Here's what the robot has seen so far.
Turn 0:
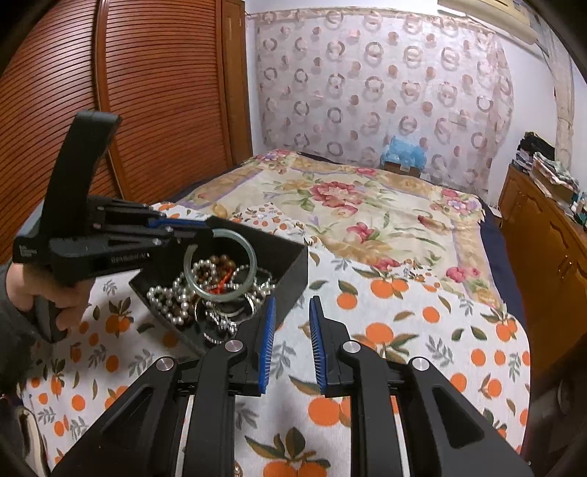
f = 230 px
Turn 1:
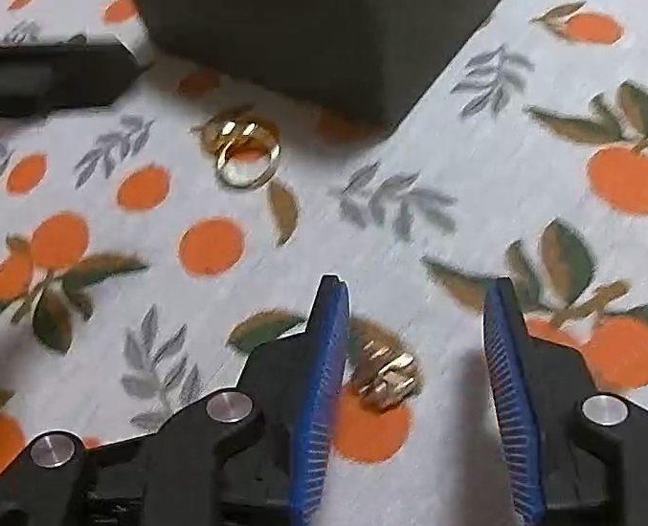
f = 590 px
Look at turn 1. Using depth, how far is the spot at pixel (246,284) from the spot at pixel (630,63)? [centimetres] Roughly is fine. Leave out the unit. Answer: 15
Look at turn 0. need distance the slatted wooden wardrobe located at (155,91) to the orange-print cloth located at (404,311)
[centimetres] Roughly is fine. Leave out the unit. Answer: 113
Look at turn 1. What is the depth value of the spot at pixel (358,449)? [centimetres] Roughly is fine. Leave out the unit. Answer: 13
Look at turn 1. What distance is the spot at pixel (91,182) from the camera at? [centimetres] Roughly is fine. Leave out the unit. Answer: 20
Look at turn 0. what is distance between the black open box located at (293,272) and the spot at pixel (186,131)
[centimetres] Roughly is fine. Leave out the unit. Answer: 109
